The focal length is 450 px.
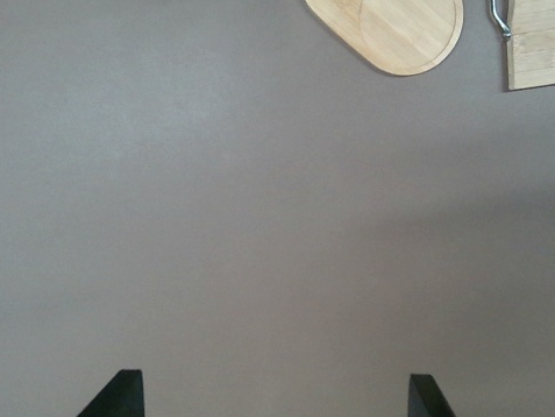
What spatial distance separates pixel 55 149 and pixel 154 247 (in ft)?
0.60

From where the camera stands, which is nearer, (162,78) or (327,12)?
(327,12)

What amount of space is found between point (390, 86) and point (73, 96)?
410 millimetres

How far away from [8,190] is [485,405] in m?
0.76

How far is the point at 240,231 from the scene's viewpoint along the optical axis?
0.63 metres

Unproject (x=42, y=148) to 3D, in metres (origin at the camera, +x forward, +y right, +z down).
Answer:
(0.622, -0.313, -0.079)

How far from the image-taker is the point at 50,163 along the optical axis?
62.5cm

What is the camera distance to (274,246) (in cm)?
62.8

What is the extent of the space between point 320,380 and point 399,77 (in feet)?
1.46

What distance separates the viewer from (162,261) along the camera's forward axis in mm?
642

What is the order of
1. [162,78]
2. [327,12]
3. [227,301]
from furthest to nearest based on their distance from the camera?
[227,301] > [162,78] > [327,12]

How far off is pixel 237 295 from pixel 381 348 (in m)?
0.22

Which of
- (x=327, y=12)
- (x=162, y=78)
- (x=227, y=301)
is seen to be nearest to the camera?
(x=327, y=12)

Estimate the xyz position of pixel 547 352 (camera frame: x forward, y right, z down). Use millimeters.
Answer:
(633, 400, 213)

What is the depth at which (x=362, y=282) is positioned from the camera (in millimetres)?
630

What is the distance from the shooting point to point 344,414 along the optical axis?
2.202 ft

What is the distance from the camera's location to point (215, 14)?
0.58 m

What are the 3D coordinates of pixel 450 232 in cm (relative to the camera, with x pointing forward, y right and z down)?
(60.9, 24.0, 3.3)

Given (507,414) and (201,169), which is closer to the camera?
(201,169)

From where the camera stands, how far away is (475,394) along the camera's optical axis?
0.65m

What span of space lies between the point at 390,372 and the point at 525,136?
38.2cm

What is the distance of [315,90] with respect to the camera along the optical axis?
1.921 feet

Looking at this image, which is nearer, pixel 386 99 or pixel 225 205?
pixel 386 99
